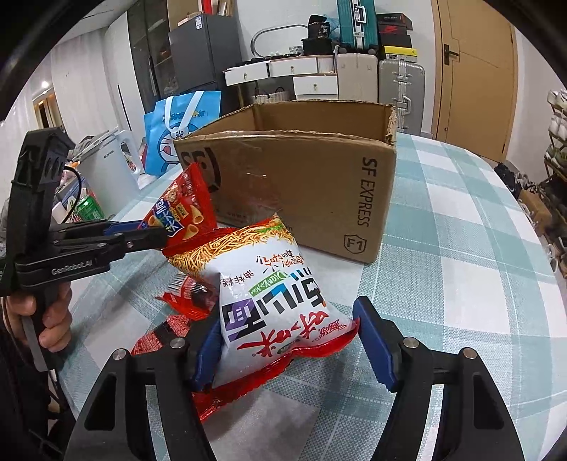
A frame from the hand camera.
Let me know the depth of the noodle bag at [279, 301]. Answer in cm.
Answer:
Approximately 9.6 cm.
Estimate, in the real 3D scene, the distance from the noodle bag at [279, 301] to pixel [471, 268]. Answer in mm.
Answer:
Approximately 199 mm.
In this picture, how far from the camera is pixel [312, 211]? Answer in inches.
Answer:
Approximately 6.7 in.
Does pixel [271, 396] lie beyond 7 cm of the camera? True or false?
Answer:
True.
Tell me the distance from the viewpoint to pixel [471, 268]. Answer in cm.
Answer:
Approximately 16.6 cm.
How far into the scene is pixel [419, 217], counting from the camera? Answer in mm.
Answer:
Approximately 226 mm.
